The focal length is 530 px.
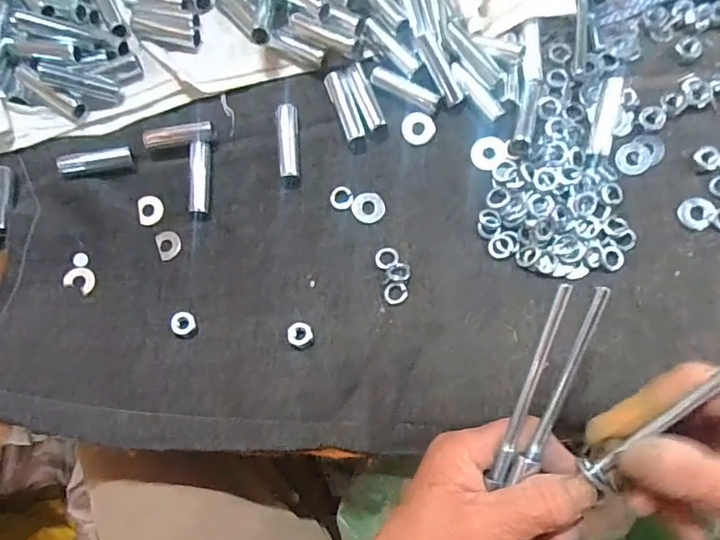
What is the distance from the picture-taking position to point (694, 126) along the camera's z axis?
1.073 feet

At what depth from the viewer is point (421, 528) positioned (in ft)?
0.743

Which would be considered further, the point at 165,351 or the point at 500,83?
the point at 500,83

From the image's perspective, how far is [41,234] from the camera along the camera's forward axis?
320 millimetres

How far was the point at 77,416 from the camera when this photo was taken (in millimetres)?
281

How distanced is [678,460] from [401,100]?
0.789 feet

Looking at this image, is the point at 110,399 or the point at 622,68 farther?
the point at 622,68

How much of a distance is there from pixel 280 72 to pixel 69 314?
195 millimetres

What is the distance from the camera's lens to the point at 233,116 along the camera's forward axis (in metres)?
0.341

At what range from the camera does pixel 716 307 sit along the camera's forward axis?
0.296 meters

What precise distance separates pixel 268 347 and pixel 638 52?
0.909 feet

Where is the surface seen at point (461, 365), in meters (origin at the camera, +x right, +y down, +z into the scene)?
(0.055, 0.054, 0.288)

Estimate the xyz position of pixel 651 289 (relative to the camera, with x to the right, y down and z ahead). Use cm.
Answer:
(16.0, 1.3, 30.2)

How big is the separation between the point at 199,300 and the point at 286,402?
0.082 meters

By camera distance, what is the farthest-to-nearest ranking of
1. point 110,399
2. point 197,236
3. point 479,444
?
1. point 197,236
2. point 110,399
3. point 479,444

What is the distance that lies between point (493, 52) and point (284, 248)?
165mm

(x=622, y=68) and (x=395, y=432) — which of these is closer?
(x=395, y=432)

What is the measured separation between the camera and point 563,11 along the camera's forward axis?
34.5cm

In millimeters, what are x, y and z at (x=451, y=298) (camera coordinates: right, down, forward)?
(50, 18, 299)

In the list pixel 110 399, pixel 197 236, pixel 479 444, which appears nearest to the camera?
pixel 479 444

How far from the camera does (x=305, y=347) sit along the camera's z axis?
0.292m

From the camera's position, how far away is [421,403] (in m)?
0.283

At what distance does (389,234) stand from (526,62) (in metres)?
0.128
